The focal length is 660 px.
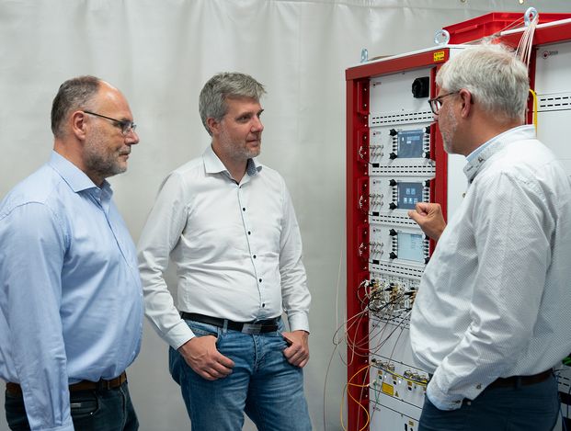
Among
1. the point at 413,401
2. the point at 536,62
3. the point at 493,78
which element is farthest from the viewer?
the point at 413,401

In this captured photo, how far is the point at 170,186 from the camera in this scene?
8.19ft

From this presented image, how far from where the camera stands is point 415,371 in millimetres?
2951

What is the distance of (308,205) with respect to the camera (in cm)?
368

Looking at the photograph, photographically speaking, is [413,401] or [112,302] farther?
[413,401]

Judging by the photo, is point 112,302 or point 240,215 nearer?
point 112,302

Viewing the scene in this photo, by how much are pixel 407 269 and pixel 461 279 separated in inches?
48.0

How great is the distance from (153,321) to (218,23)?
5.60 ft

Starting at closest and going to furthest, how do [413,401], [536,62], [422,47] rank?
1. [536,62]
2. [413,401]
3. [422,47]

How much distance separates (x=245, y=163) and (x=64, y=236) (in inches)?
39.7

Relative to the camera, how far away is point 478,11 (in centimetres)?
396

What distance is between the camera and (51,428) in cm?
166

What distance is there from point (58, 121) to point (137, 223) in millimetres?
1394

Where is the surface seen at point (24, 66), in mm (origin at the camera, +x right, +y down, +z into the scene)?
(-1213, -692, 3059)

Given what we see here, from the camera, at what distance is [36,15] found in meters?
3.06

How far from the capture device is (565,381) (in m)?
2.49

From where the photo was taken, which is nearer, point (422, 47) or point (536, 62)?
point (536, 62)

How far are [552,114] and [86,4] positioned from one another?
2160mm

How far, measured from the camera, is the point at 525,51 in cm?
241

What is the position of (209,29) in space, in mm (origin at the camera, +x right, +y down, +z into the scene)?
(-395, -962, 3410)

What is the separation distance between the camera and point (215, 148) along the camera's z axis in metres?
2.60

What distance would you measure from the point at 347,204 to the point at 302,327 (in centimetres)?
82

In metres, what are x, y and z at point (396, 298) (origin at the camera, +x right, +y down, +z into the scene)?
(0.51, 0.38, 3.02)
